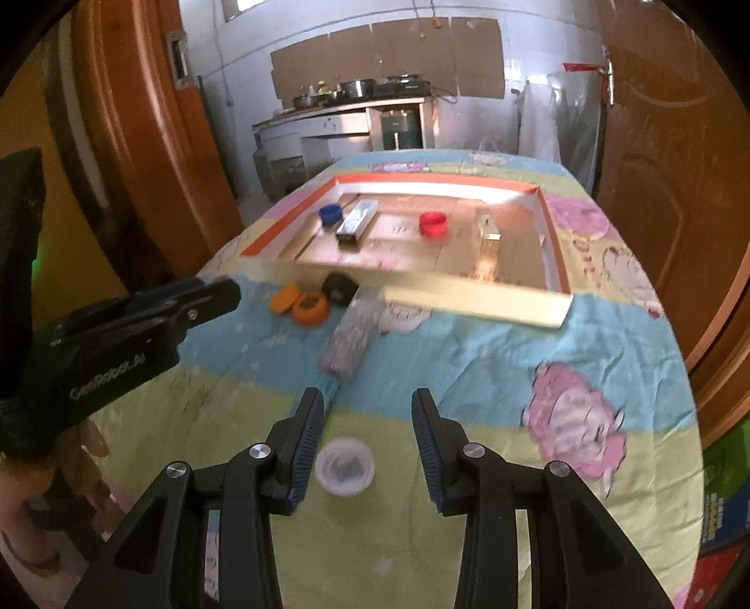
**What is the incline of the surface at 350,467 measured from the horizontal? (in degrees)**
approx. 1 degree

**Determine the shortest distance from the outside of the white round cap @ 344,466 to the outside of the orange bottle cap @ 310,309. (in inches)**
approx. 4.0 inches

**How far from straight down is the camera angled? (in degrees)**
approx. 48 degrees

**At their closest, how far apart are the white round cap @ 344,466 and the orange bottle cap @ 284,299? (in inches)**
approx. 4.9 inches

